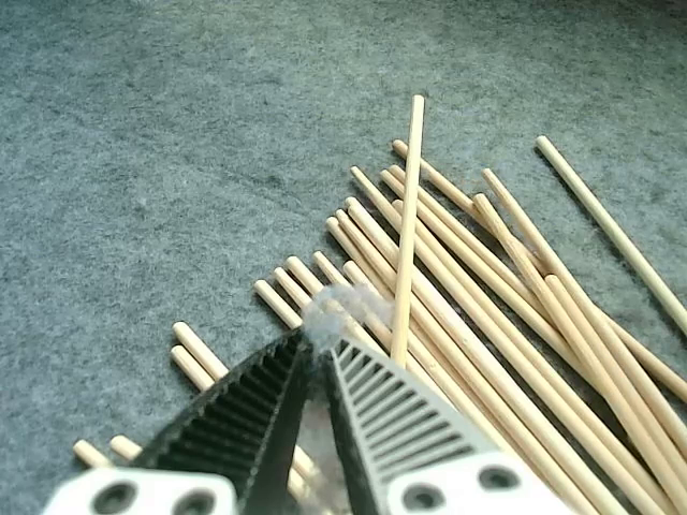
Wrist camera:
Q: What's the depth to the surface at (438, 327)? [centimeters]
A: 18.2 centimetres
Q: Give a pixel on any chopsticks, and its distance along the optical axis in centimeters. Answer absent if you can't see it.
A: (472, 291), 19.3 centimetres
Q: Give me the range from the camera to the surface at (557, 62). [centimeters]
A: 27.3 centimetres
